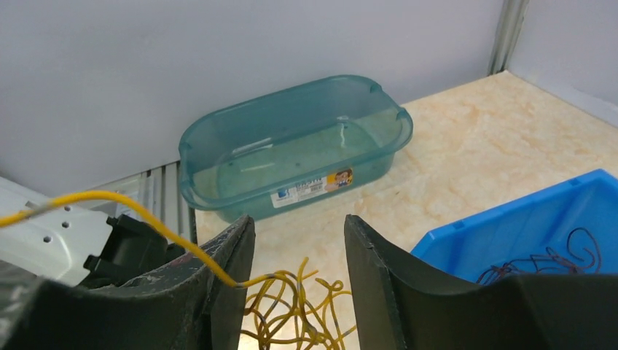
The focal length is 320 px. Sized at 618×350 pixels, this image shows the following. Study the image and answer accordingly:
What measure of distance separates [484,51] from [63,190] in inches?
36.42

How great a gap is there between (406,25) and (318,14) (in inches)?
7.27

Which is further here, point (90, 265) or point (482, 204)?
point (482, 204)

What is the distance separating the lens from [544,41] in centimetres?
62.1

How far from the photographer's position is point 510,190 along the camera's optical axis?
1.517 feet

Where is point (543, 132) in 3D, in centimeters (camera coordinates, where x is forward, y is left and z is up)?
(53.8, -40.4, 7.7)

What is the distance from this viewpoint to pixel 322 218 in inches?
18.91

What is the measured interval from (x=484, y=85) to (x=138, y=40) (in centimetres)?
66.0

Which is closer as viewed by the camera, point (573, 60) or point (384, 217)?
point (384, 217)

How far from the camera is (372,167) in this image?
1.571ft

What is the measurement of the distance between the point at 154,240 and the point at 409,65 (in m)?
0.58

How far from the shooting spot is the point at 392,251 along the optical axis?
0.321 feet

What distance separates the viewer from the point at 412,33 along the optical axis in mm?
620

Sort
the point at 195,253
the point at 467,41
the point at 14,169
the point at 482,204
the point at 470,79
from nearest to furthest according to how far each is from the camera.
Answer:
the point at 195,253
the point at 482,204
the point at 14,169
the point at 467,41
the point at 470,79

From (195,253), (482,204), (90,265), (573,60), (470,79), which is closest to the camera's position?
(195,253)

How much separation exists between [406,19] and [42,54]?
23.71 inches

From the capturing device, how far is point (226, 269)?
0.314ft

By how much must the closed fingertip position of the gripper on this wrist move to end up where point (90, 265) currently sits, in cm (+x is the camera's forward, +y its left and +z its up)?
(13.8, 19.8, -6.1)

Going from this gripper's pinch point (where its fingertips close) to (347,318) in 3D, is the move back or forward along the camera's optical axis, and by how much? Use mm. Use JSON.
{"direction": "forward", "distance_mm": 221}

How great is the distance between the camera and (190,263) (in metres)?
0.09

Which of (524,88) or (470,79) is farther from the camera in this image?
(470,79)

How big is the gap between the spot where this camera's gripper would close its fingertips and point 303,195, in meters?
0.32

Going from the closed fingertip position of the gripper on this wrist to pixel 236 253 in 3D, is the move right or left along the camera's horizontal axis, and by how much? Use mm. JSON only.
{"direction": "left", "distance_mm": 21}

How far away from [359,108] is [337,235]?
0.28m

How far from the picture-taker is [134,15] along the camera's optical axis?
1.501ft

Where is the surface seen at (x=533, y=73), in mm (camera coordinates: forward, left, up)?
(659, -474, 220)

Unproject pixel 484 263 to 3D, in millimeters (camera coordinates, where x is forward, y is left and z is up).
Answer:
(364, -204, -101)
